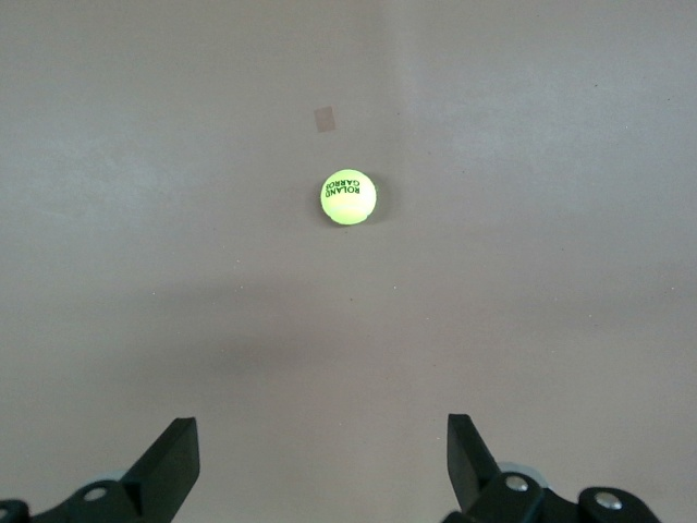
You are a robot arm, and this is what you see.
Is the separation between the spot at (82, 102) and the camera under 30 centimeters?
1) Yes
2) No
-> 2)
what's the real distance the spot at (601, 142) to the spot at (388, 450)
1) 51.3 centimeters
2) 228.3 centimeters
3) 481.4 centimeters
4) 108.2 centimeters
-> 1)
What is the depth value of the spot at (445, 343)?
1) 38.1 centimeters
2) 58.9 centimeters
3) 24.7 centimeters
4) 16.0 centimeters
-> 2)
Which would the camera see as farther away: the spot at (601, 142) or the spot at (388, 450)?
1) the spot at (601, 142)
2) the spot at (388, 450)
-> 2)
